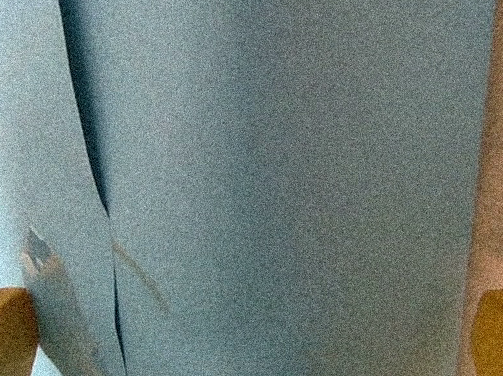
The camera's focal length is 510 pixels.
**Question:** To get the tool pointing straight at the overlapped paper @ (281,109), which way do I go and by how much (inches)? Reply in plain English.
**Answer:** I'd say 0.1 inches right and 1.8 inches up.

